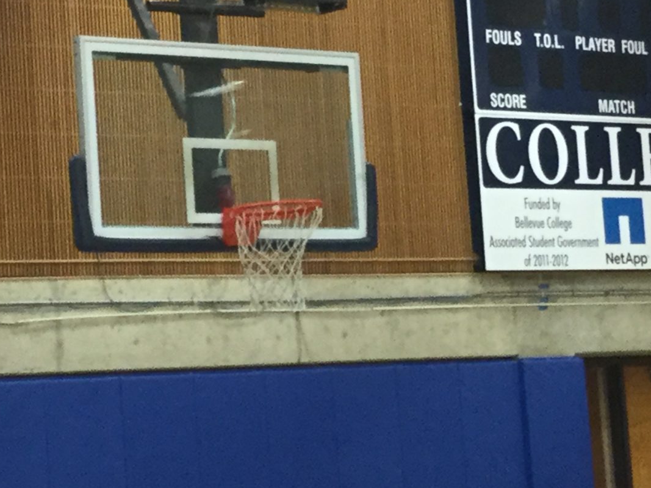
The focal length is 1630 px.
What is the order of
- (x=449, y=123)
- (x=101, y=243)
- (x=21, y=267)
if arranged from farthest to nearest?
(x=449, y=123)
(x=21, y=267)
(x=101, y=243)

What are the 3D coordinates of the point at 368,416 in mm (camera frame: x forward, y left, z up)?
(11739, -310, -1237)

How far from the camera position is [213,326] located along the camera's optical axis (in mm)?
11334

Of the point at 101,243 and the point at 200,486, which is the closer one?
the point at 101,243

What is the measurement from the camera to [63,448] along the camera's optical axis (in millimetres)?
10502

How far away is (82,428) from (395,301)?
9.01ft

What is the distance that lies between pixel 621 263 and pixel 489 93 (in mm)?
1720

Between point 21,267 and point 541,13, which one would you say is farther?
point 541,13

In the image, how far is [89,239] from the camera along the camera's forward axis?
8742 millimetres

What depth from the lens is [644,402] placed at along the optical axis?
45.8ft

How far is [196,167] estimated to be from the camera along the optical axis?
29.9 feet

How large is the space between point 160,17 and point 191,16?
178cm

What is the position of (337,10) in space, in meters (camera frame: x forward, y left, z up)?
(10.96, -0.08, 1.56)

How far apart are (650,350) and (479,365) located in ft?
5.67

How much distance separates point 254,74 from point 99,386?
2.57m

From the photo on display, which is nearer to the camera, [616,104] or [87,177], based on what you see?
[87,177]

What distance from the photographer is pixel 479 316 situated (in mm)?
12404

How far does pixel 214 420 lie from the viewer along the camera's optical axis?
36.4 ft

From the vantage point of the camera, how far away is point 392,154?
12.3 metres

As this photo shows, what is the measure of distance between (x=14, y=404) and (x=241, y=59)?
2785 millimetres

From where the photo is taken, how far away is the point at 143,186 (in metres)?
8.93

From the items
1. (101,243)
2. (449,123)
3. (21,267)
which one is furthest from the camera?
(449,123)

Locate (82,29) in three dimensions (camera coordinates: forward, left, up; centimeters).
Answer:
(1113, 166, 147)
